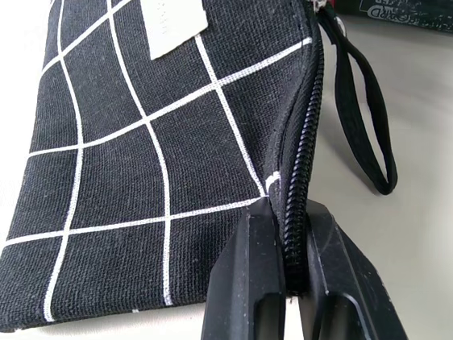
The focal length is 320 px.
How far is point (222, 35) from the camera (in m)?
0.110
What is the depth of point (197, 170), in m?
0.122
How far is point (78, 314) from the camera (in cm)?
11.3
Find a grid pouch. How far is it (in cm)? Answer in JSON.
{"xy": [153, 151], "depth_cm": 13.4}
